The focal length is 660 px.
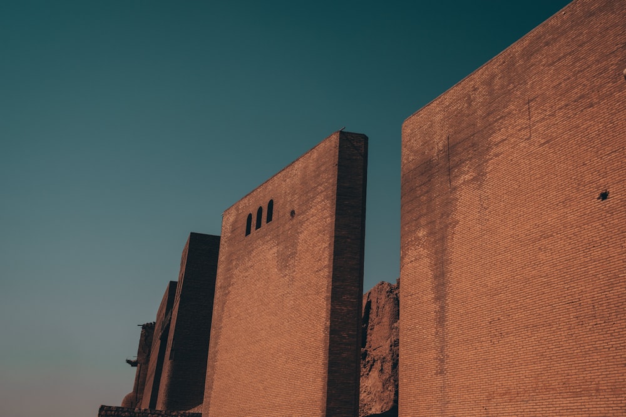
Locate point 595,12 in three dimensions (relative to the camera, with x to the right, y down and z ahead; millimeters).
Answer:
(4115, -2868, 9602)

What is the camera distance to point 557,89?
32.4 ft

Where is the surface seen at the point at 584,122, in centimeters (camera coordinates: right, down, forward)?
(385, -122, 931)

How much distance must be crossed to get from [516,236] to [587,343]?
6.57 ft

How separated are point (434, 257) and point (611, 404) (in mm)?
3990

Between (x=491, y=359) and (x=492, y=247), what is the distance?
172 cm

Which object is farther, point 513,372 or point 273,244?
point 273,244

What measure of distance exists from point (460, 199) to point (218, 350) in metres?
8.69

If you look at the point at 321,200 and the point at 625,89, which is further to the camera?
the point at 321,200

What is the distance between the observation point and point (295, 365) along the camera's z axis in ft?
44.7

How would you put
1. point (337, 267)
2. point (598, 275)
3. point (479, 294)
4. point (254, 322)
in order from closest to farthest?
point (598, 275)
point (479, 294)
point (337, 267)
point (254, 322)

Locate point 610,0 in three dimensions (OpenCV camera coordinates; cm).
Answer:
(426, -298, 941)

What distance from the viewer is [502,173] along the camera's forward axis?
10438 millimetres

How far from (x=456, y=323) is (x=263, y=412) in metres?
5.71

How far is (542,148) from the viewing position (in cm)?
985

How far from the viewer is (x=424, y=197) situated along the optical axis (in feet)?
39.3

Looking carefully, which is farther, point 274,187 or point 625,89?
point 274,187

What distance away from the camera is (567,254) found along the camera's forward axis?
9039 millimetres

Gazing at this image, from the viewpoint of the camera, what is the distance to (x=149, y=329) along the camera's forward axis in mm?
34219

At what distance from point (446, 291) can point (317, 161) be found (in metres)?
5.08

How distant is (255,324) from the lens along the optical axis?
51.5 feet

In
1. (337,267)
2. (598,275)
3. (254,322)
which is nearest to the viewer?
(598,275)

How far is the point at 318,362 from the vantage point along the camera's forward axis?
12.9 meters
